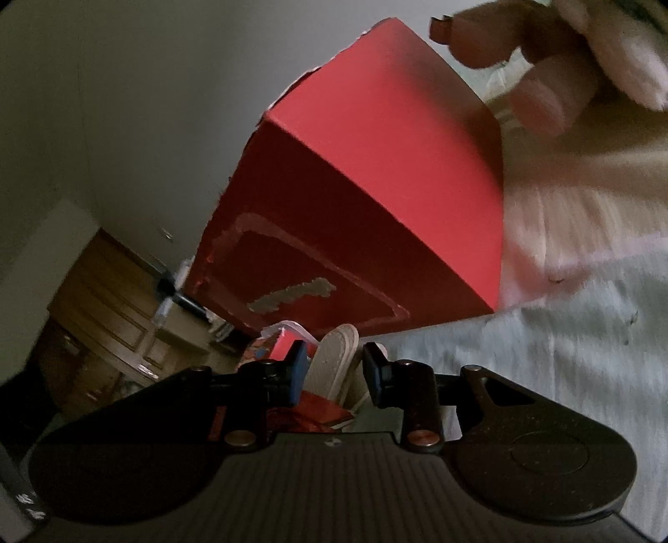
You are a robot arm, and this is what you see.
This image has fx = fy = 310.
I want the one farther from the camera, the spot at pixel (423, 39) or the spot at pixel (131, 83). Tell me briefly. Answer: The spot at pixel (131, 83).
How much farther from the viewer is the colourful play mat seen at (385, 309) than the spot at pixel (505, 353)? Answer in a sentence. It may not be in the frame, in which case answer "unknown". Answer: unknown
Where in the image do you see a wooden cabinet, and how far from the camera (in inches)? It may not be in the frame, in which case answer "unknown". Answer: (105, 301), 80.8 in
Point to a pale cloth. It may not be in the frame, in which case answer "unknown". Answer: (564, 355)
